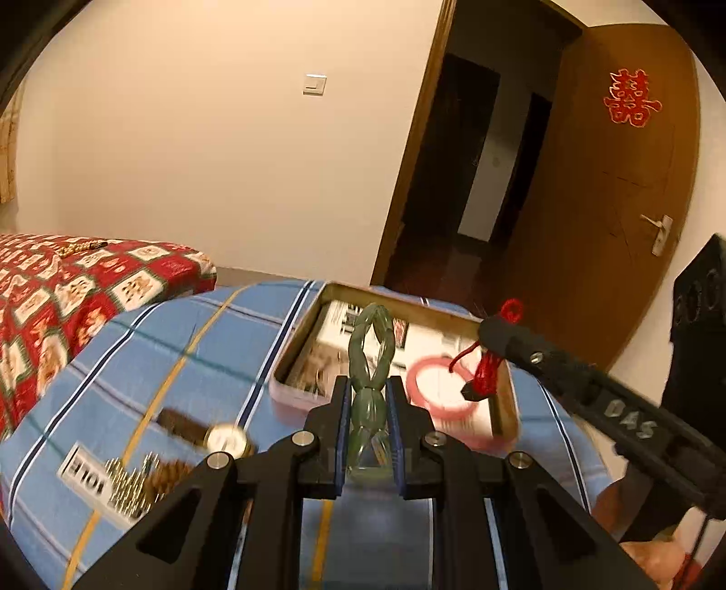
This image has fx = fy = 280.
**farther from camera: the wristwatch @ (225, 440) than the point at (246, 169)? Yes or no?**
no

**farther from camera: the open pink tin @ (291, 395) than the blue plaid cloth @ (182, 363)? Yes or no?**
no

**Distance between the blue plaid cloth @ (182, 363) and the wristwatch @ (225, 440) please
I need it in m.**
0.092 meters

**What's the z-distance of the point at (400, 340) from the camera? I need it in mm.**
304 millimeters

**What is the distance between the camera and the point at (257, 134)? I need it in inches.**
37.9 inches

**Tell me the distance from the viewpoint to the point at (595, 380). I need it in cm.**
6.9 centimeters

